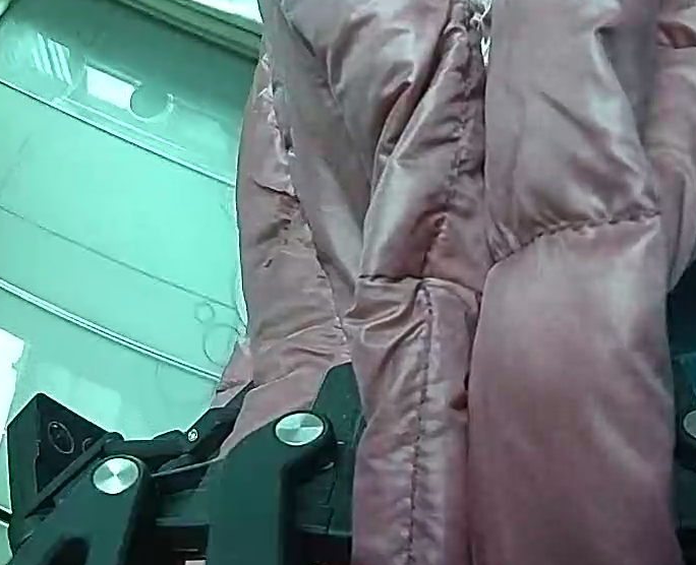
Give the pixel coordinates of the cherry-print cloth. can't see any cherry-print cloth
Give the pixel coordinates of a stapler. no stapler visible
